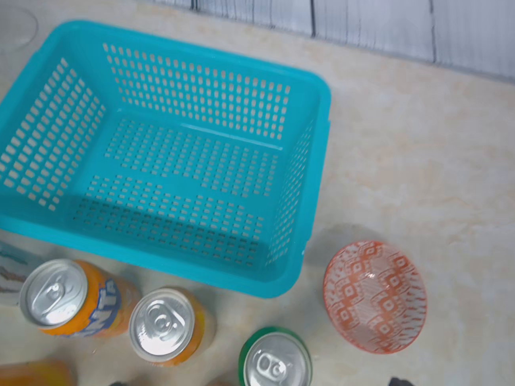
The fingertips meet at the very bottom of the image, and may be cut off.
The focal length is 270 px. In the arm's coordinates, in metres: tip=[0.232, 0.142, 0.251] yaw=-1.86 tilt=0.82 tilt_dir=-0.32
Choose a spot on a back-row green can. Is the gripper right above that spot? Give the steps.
Back-row green can: pixel (275, 370)
Going straight down, the gripper lands at: (257, 359)
Error right in the picture ≈ 0.015 m
Error up in the picture ≈ -0.008 m
Picture right, in the arm's axes = (cos(yaw), sin(yaw)) = (cos(-1.86), sin(-1.86)) = (-0.285, -0.958)
Picture up, in the arm's axes = (-sin(yaw), cos(yaw)) = (0.958, -0.285)
Move = error right · picture right + error up · picture up = 0.015 · (-0.285, -0.958) + (-0.008) · (0.958, -0.285) = (-0.012, -0.012) m
Target = tip + move = (0.232, 0.142) + (-0.012, -0.012) = (0.220, 0.130) m
Distance to move = √((-0.012)² + (-0.012)²) = 0.017 m
Lined up (within 0.02 m)? 0.017 < 0.02, so yes
